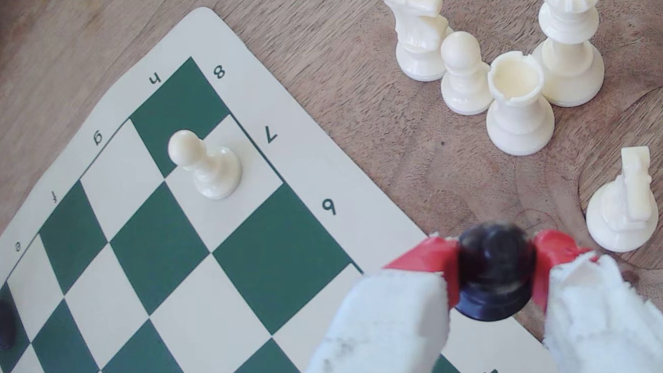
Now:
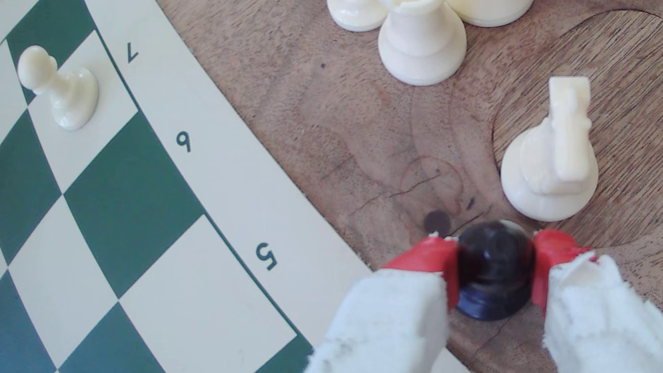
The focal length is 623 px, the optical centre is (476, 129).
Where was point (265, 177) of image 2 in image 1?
[403, 232]
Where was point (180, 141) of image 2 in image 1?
[326, 206]
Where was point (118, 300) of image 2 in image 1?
[272, 336]
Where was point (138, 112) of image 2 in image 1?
[283, 184]
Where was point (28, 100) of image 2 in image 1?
[165, 173]
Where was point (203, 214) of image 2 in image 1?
[350, 263]
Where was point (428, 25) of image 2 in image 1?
[528, 112]
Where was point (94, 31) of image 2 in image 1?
[229, 115]
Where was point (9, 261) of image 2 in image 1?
[150, 311]
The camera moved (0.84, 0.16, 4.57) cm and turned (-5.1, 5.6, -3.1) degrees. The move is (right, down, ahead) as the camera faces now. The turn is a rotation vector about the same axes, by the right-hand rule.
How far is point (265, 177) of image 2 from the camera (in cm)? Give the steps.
In image 1: (403, 232)
Lens distortion: too large to triangulate
Depth ≈ 13.9 cm
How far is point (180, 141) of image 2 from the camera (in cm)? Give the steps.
In image 1: (326, 206)
Lens distortion: too large to triangulate
Depth ≈ 14.2 cm
